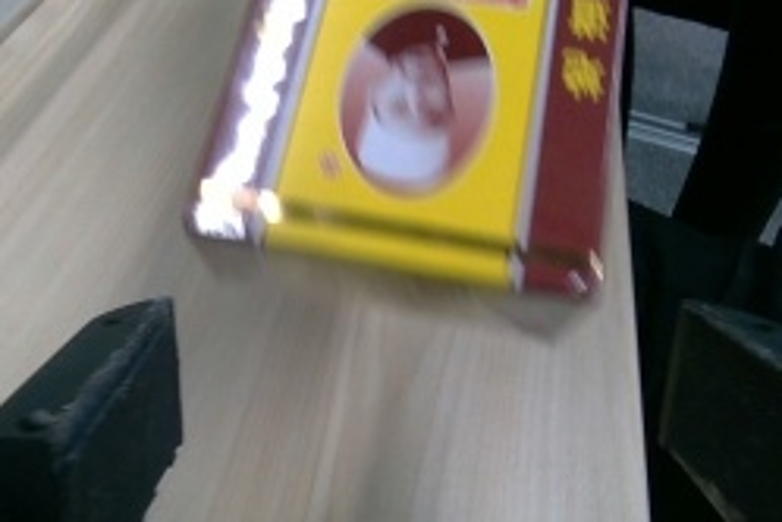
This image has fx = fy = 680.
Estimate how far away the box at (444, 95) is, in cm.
11.1
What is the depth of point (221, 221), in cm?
10.6
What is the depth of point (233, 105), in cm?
11.2
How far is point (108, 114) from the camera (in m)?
0.230
